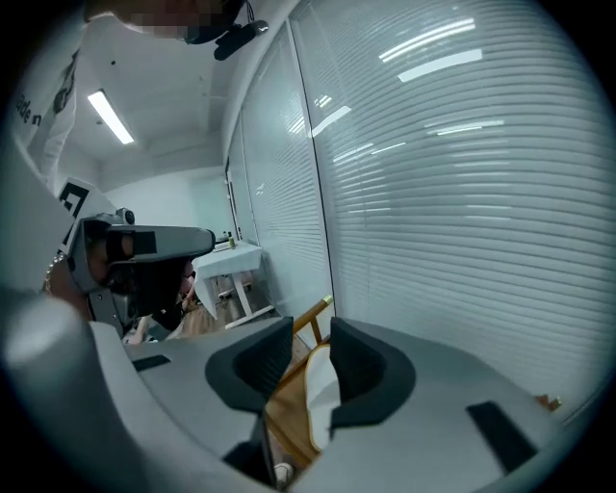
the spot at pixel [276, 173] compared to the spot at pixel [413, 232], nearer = the spot at pixel [413, 232]
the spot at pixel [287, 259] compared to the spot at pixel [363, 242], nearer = the spot at pixel [363, 242]
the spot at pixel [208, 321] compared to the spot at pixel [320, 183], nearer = the spot at pixel [320, 183]
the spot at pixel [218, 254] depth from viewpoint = 135 centimeters
